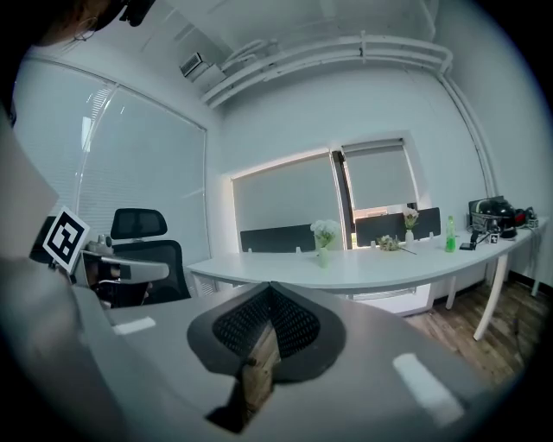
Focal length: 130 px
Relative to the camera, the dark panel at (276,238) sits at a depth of 48in.
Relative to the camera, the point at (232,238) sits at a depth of 62in.
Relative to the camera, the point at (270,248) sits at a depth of 49in.
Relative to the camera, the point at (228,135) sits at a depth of 60in.
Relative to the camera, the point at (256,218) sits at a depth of 59in.
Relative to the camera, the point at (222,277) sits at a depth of 30in.
